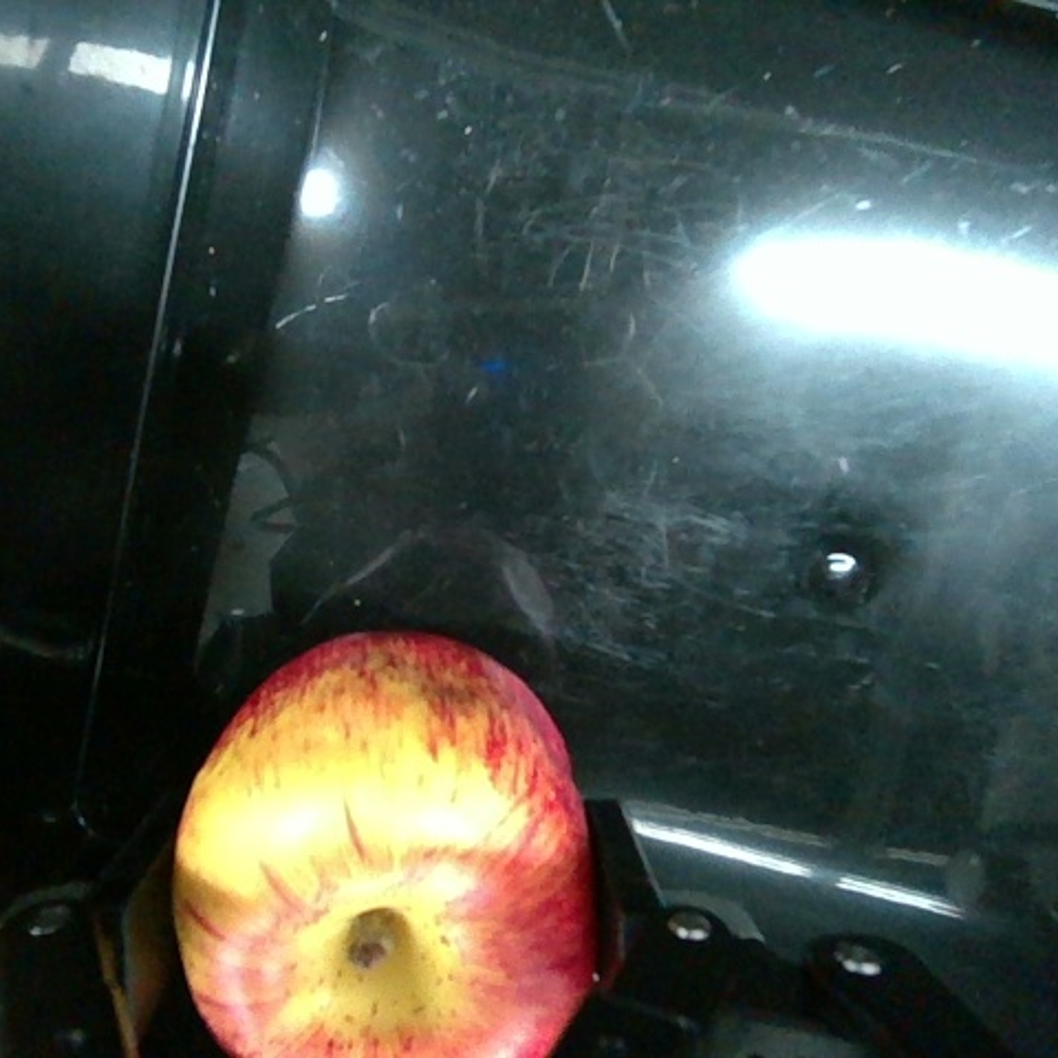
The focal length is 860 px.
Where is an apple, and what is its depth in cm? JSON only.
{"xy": [386, 891], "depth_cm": 12.5}
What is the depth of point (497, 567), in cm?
18.2
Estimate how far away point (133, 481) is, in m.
0.183
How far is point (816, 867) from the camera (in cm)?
19.1
